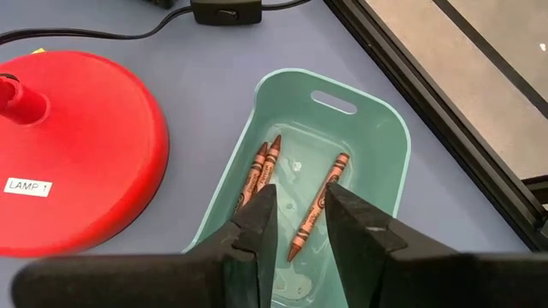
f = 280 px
Tell me the along-axis distance from the gripper's tips to the teal tray at (376, 128).
Options: 45 mm | 92 mm
92 mm
What side-to-side motion aligns the claw with the teal tray at (376, 128)?
Options: 60 mm to the left | 60 mm to the right
60 mm to the right
Using the camera on my hand, how far up or down is the teal tray at (376, 128) from where I point?
4 mm up
